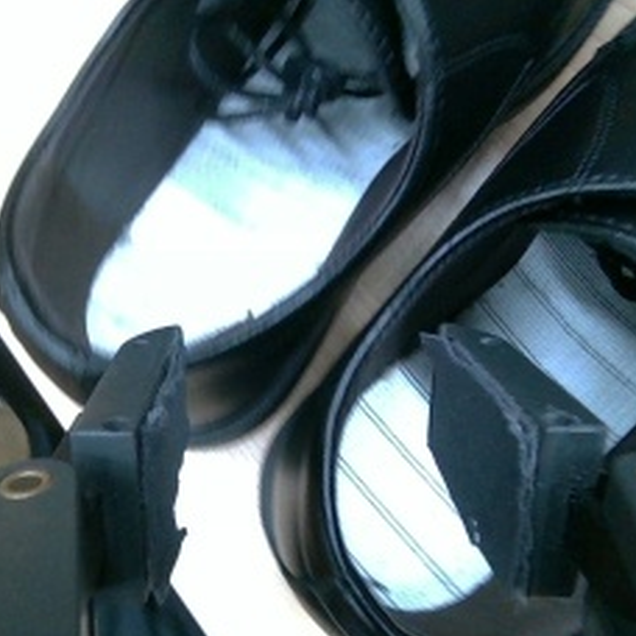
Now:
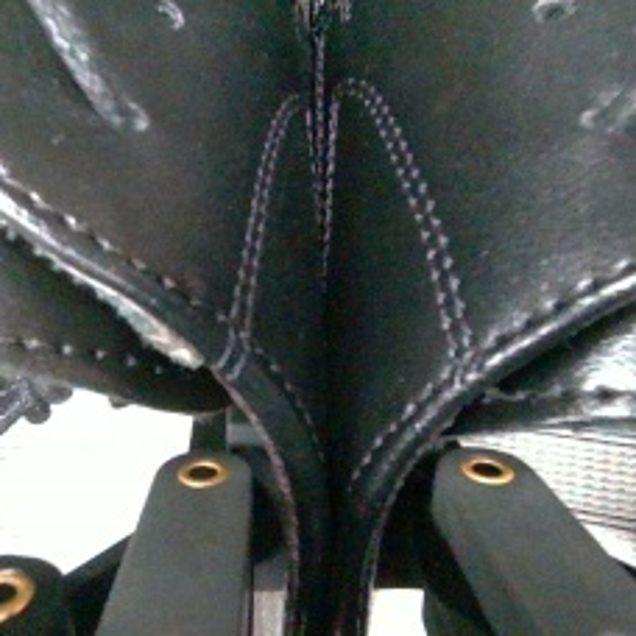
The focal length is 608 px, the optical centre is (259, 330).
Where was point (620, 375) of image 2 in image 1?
moved
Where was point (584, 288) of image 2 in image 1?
moved
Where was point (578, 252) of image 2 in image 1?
moved
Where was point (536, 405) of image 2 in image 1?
on the gripper
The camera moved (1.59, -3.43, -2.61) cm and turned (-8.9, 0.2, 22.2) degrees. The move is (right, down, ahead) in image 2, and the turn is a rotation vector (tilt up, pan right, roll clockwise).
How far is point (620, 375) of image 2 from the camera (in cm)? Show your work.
Match in image 1: it moved, so can't triangulate
Depth by eye ≈ 5.5 cm
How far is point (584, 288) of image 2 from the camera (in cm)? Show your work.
Match in image 1: it moved, so can't triangulate
Depth by eye ≈ 5.6 cm
